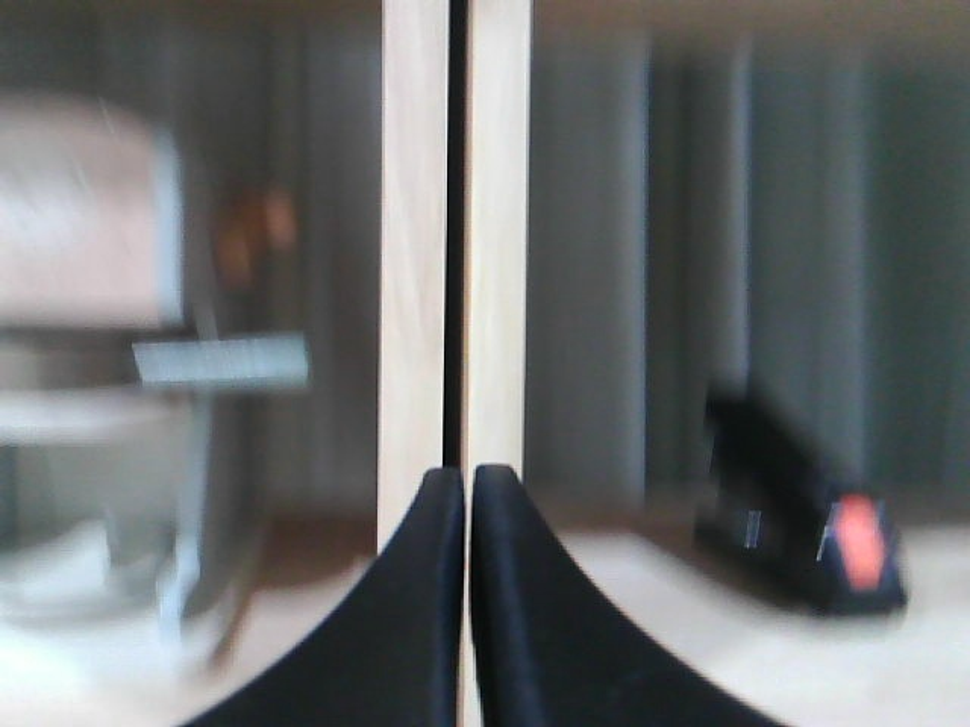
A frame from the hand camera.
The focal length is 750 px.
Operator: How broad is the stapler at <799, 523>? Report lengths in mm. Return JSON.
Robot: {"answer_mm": 68}
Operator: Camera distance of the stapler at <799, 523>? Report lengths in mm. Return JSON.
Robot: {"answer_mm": 373}
